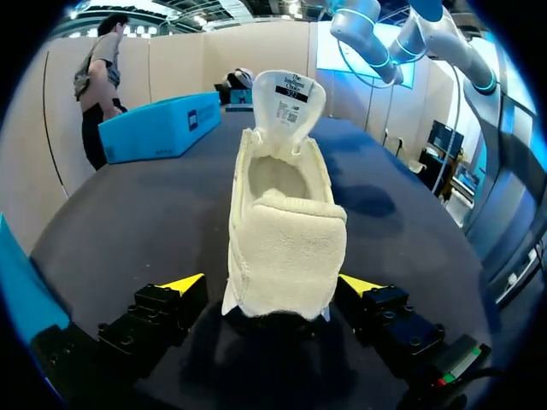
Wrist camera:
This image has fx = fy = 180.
**Question:** The surface at [373, 217] vs the surface at [365, 92], which is nearer the lens?
(1) the surface at [373, 217]
(2) the surface at [365, 92]
**Answer:** (1)

**Question:** Need to know the nearer one: the surface at [148, 143] or the surface at [217, 280].
(1) the surface at [217, 280]
(2) the surface at [148, 143]
**Answer:** (1)

**Question:** How long would a straight line from the surface at [365, 92] to the surface at [373, 217] be?
(1) 403 centimeters
(2) 216 centimeters
(3) 115 centimeters
(4) 755 centimeters
**Answer:** (2)

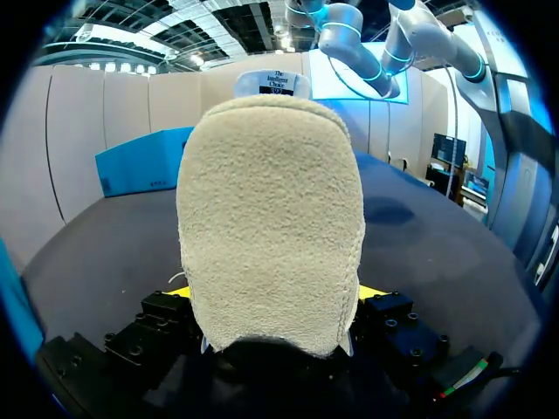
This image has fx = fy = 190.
**Question:** The surface at [162, 85] vs the surface at [408, 281], which is nearer the lens?
(1) the surface at [162, 85]
(2) the surface at [408, 281]
**Answer:** (2)

**Question:** Need to know the nearer one: the surface at [398, 78] or the surface at [160, 195].
(1) the surface at [160, 195]
(2) the surface at [398, 78]
**Answer:** (1)

**Question:** How long would a straight line from the surface at [184, 118] to the surface at [159, 147] be?
(1) 528 centimeters
(2) 245 centimeters
**Answer:** (2)

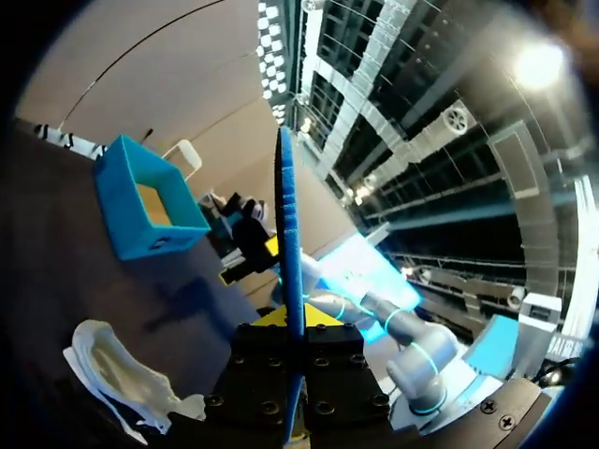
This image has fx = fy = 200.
**Question:** The surface at [340, 210] vs the surface at [156, 269], which is nearer the lens?
(1) the surface at [156, 269]
(2) the surface at [340, 210]
**Answer:** (1)

**Question:** Need to know the nearer one: the surface at [445, 285] or the surface at [177, 119].
(1) the surface at [177, 119]
(2) the surface at [445, 285]
**Answer:** (1)

**Question:** How long would a straight line from the surface at [373, 190] to the surface at [365, 193] be?
(1) 47 centimeters
(2) 87 centimeters
**Answer:** (1)

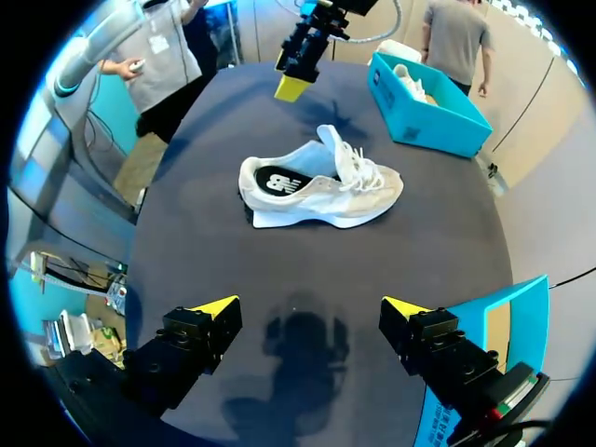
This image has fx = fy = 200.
**Question:** Need to know the nearer one: the surface at [161, 243] or the surface at [261, 347].
(1) the surface at [161, 243]
(2) the surface at [261, 347]
**Answer:** (2)

**Question:** How long would a straight line from the surface at [278, 253] to the surface at [253, 313] be?
(1) 11 centimeters
(2) 6 centimeters
**Answer:** (1)

